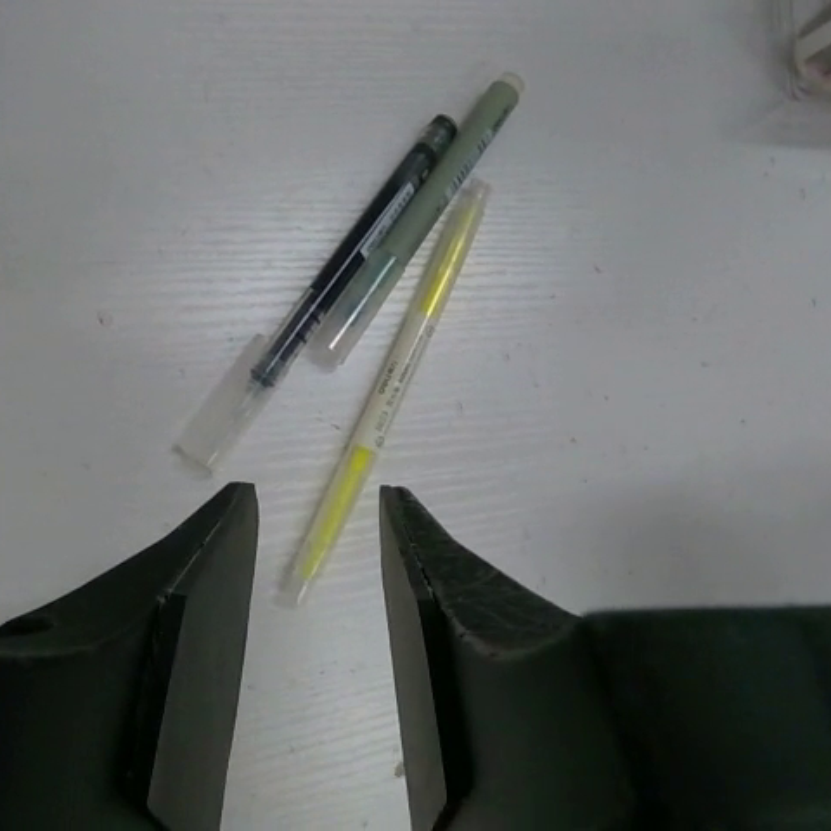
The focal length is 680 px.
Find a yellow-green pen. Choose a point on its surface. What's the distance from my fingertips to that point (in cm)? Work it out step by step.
Where the fingertips would meet: at (315, 498), depth ≈ 14.9 cm
Yellow-green pen: at (463, 224), depth ≈ 23.1 cm
Ahead = object depth − fingertip depth = 23.1 − 14.9 = 8.2 cm
Right of the fingertips ≈ 4.7 cm
Down from the fingertips ≈ -8.5 cm
Straight-line distance = √(ahead² + right² + down²) = √(8.2² + 4.7² + (-8.5)²) = 12.7 cm
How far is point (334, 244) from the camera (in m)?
0.224
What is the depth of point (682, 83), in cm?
26.0
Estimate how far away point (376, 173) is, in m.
0.228
